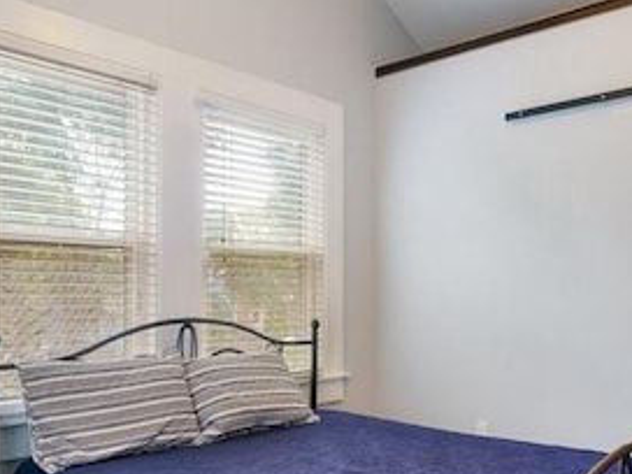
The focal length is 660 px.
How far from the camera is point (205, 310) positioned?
3.30 meters

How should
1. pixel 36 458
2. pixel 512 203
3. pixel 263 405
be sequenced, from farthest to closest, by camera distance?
pixel 512 203, pixel 263 405, pixel 36 458

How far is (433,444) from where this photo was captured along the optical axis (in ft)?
8.26

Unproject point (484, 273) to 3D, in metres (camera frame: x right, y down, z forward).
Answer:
(0.94, 0.20, 3.57)

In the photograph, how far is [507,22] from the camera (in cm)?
402

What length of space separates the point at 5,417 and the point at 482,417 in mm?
2263

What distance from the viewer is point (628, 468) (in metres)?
1.63

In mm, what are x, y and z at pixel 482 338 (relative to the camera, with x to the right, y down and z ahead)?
(929, 563, 3550)

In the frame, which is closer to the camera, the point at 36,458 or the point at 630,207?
the point at 36,458

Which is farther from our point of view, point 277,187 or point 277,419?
point 277,187

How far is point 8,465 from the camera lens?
8.86 ft

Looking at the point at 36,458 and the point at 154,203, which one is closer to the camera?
the point at 36,458

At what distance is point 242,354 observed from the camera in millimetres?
3168

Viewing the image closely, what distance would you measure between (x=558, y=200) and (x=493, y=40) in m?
1.00

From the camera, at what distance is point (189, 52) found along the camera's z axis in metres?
3.31

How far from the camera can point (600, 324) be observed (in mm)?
3030

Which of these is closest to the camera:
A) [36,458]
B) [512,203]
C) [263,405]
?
[36,458]

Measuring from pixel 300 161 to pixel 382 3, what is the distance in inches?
50.9

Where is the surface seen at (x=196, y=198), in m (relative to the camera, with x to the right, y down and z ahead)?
(-0.53, -0.17, 3.28)

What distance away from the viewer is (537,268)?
10.9 ft

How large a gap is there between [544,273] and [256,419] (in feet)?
5.25

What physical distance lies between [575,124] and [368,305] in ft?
5.36

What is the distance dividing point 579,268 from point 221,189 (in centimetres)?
181
